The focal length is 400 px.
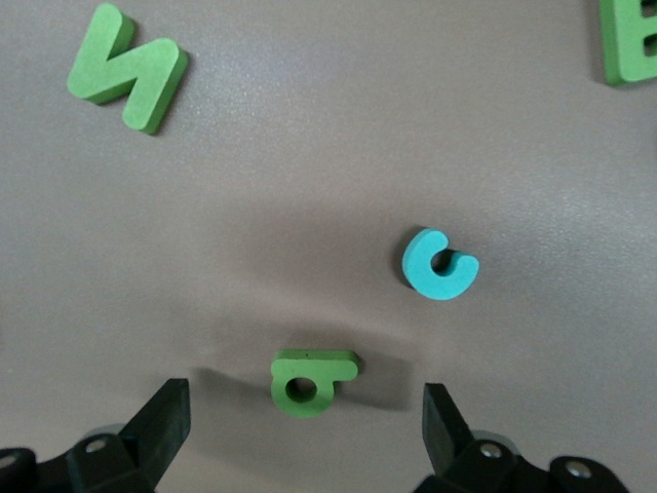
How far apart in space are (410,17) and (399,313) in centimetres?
10.3

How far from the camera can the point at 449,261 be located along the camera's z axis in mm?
146

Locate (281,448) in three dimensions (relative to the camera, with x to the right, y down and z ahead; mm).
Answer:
(-21, 81, 163)

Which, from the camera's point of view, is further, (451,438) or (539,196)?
(539,196)

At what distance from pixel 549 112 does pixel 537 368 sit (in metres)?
0.10

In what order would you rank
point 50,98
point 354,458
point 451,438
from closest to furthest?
point 451,438, point 50,98, point 354,458

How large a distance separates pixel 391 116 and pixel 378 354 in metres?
0.09

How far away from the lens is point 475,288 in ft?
0.49

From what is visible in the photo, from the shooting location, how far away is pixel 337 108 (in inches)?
5.40

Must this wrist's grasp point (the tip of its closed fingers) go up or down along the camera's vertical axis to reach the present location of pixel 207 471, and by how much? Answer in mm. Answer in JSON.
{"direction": "down", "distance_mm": 31}

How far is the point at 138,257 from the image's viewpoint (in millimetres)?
149

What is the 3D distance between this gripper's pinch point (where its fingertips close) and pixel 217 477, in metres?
0.05

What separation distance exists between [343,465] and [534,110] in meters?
0.15

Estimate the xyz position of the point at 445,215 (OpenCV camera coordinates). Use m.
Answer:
(0.041, -0.013, 0.144)

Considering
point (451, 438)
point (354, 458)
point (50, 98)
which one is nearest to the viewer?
point (451, 438)

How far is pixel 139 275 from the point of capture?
0.15m

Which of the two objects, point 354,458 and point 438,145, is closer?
point 438,145

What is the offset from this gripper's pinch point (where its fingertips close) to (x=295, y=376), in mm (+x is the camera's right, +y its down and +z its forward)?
(-3, -15, -15)

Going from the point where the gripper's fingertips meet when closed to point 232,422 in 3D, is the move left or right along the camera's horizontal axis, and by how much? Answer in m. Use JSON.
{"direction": "left", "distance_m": 0.030}

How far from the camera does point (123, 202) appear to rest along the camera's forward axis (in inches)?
5.70

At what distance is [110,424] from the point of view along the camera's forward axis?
162 millimetres

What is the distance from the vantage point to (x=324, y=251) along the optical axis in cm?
14.7

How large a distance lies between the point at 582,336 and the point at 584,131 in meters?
0.08

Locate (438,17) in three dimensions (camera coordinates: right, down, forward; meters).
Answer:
(0.036, -0.077, 0.131)

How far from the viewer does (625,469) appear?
163 millimetres
